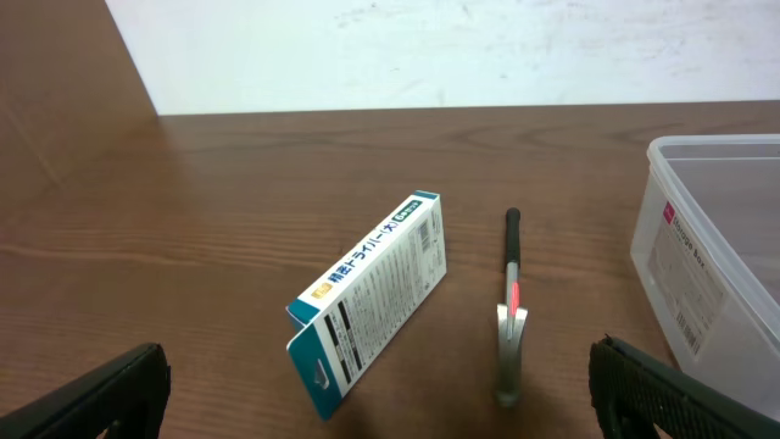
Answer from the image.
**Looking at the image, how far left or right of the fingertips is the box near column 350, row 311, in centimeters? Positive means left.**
2.4

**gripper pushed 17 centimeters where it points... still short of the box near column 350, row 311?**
no

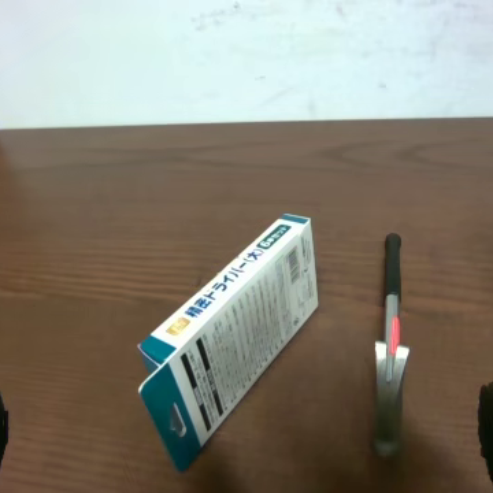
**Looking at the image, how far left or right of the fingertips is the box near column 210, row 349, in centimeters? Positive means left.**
2.4

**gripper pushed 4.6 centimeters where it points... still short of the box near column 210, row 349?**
yes

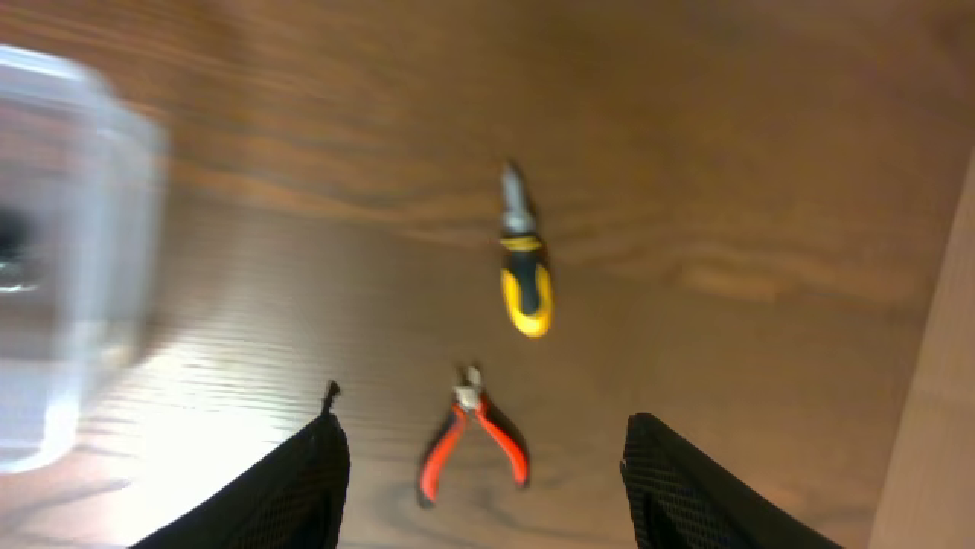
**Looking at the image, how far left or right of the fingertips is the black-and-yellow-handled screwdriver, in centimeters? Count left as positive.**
-2.8

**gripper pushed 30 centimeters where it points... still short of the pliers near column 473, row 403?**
no

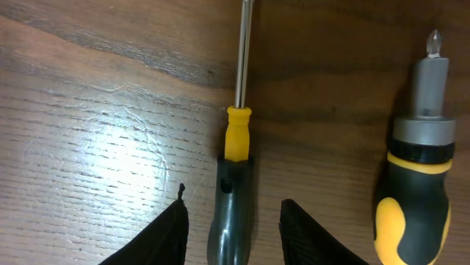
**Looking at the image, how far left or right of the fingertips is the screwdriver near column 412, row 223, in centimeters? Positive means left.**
-8.3

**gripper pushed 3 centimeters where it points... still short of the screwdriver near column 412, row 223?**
no

